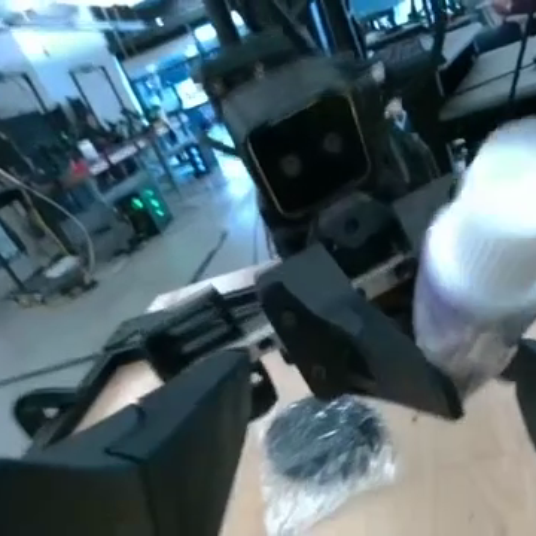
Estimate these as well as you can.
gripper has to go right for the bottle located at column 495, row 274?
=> Yes
